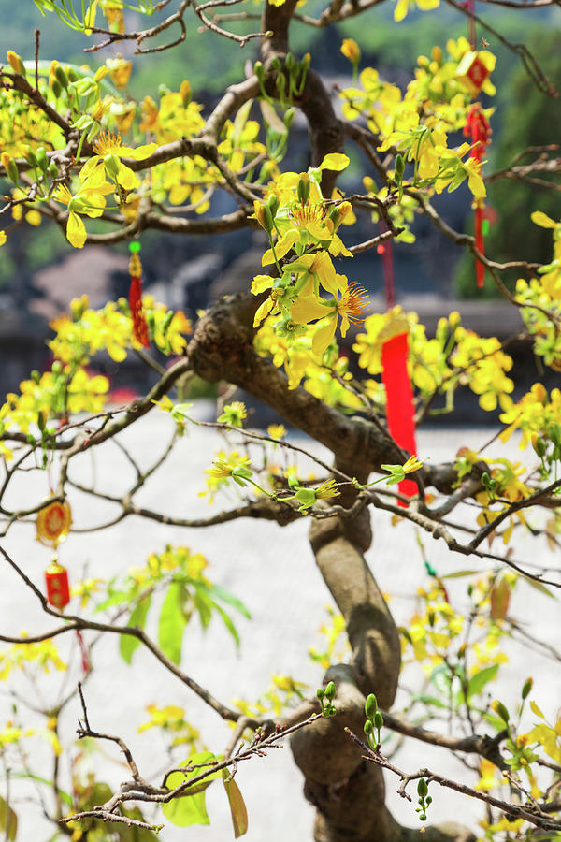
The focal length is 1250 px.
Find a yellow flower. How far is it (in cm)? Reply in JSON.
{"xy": [83, 203], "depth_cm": 60.7}
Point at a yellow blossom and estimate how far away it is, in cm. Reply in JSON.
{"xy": [116, 153], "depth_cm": 62.1}
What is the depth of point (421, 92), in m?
0.919
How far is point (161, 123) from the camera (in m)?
0.884
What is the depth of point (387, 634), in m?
0.844
